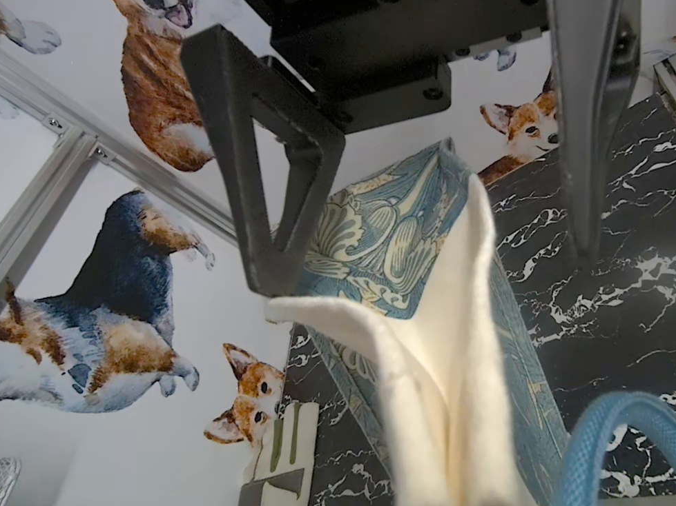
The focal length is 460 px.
What distance separates pixel (206, 408) from the camera? Measure in centimetres. Reply in plain English.
Answer:
Around 76.2 centimetres.
What distance separates pixel (609, 369) from the camera? Measure in centimetres. Reply in plain English.
Answer:
Around 43.7 centimetres.
What distance separates pixel (627, 7) from the camera? Measure in centimetres. Reply in plain English.
Answer:
Around 9.8 centimetres.
What distance separates pixel (391, 439) from the camera? Measure in centimetres. Reply in plain English.
Answer:
Around 7.6 centimetres.
